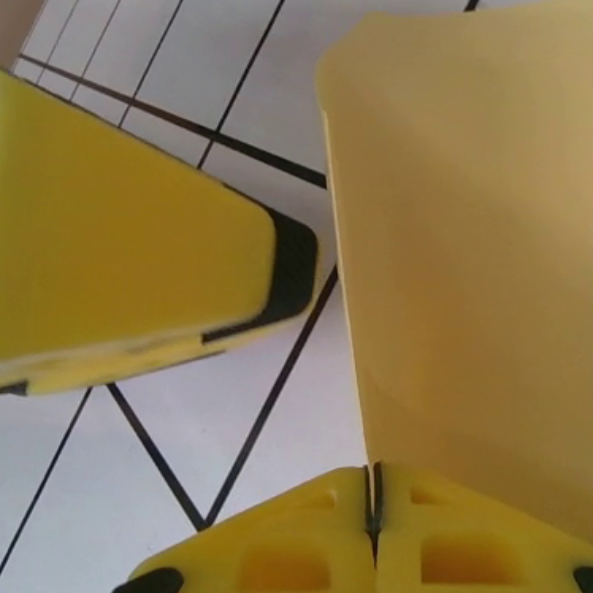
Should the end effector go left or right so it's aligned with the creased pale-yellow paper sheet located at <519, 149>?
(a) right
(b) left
a
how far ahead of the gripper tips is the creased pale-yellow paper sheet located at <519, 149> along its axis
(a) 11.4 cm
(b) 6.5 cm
b
